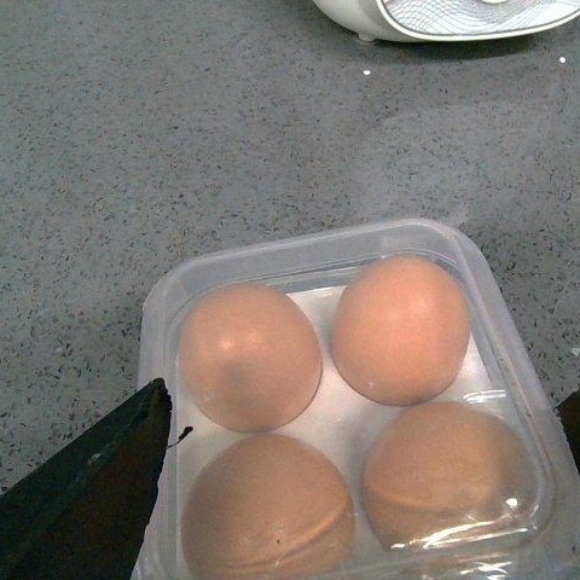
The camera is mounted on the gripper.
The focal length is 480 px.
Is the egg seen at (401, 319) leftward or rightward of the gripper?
Right
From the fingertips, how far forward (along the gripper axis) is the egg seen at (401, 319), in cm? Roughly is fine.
3 cm
